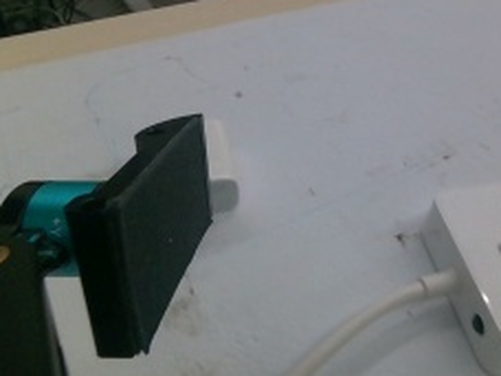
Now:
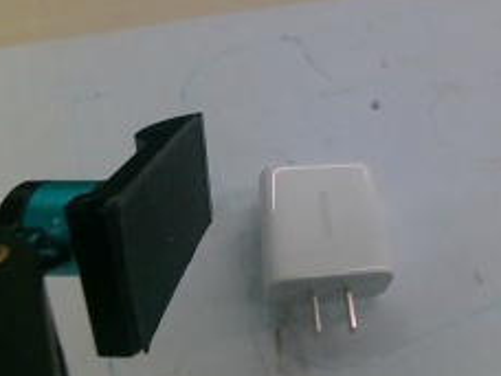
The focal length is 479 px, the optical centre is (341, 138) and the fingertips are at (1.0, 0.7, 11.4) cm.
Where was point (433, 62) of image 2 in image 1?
[285, 63]
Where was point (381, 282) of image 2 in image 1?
[230, 191]
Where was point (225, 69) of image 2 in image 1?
[120, 82]
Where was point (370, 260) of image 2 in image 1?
[218, 173]
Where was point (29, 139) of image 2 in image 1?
out of view
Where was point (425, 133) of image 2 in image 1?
[276, 108]
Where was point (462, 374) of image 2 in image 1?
[297, 248]
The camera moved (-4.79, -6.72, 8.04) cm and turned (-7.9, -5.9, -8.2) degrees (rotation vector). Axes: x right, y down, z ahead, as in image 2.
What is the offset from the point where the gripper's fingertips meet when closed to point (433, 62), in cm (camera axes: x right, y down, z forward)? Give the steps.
In image 1: (285, 63)
Lens distortion: small
Corrected for the turn = (285, 63) rotated by (7.9, 5.9, 8.2) degrees = (350, -10)
Parallax in x = 350 − 433 = -83 px
Pixels from centre = 350 − 341 = 9 px
Depth = (focal length × move right − pixels from centre × move ahead) ÷ parallax = (479 × (-4.79) − 9 × 8.04) ÷ (-83) = (-2294.41 − 72.36) ÷ (-83) = -2366.77 ÷ (-83) = 28.5 cm
Right of the camera = (x − centre x) × depth ÷ focal length = (433 − 341) × 28.5 ÷ 479 = 5.5 cm
Down from the camera = (y − centre y) × depth ÷ focal length = (62 − 138) × 28.5 ÷ 479 = -4.5 cm
From the fingertips = (right, down, depth) − fingertips = (5.5, -4.5, 28.5) − (1.0, 0.7, 11.4) = (4.5, -5.2, 17.1) cm
Between the fingers? no
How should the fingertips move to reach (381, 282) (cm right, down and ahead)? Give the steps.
In image 1: (230, 191)
Lens distortion: small
Corrected for the turn = (230, 191) rotated by (7.9, 5.9, 8.2) degrees = (280, 112)
Parallax in y = 112 − 282 = -170 px
Pixels from centre = 112 − 138 = -26 px
Depth = (focal length × move down − pixels from centre × move ahead) ÷ parallax = (479 × (-6.72) − (-26) × 8.04) ÷ (-170) = (-3218.88 − (-209.04)) ÷ (-170) = -3009.84 ÷ (-170) = 17.7 cm
Right of the camera = (x − centre x) × depth ÷ focal length = (381 − 341) × 17.7 ÷ 479 = 1.5 cm
Down from the camera = (y − centre y) × depth ÷ focal length = (282 − 138) × 17.7 ÷ 479 = 5.3 cm
From the fingertips = (right, down, depth) − fingertips = (1.5, 5.3, 17.7) − (1.0, 0.7, 11.4) = (0.5, 4.6, 6.3) cm
Between the fingers? no
